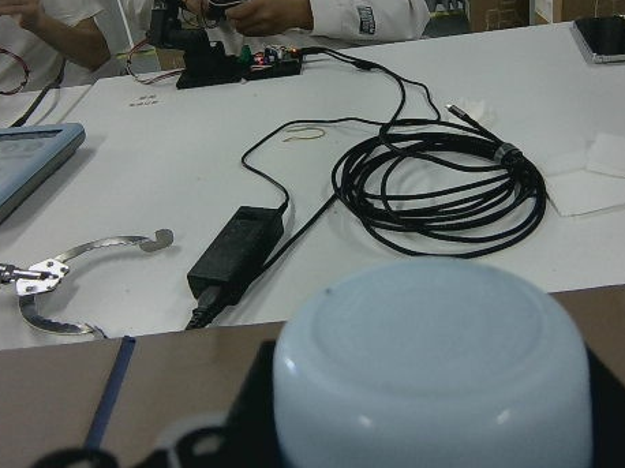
(1) How far is the light blue plastic cup at (422, 362) from me, looking through this camera? Measure in cm. Return JSON.
Solution: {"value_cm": 11.4}
